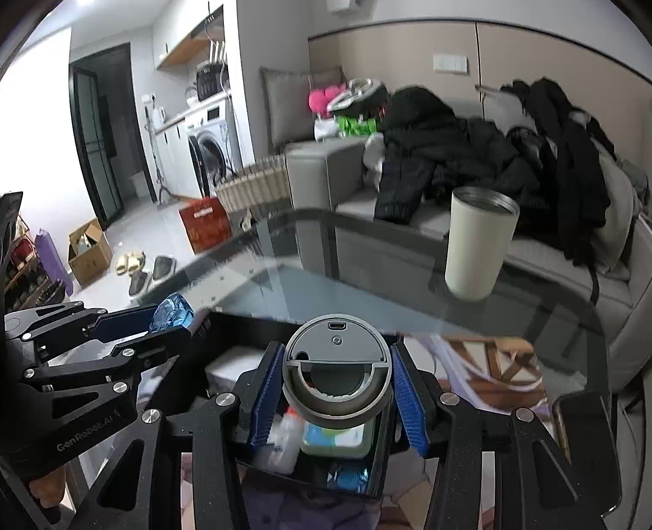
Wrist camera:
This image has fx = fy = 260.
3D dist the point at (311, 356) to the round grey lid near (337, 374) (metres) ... 0.015
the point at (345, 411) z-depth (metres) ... 0.102
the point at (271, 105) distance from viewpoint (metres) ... 1.210
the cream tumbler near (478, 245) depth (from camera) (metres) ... 0.257
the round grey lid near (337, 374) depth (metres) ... 0.112
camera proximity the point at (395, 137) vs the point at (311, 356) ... point at (311, 356)
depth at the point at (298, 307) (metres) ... 0.347
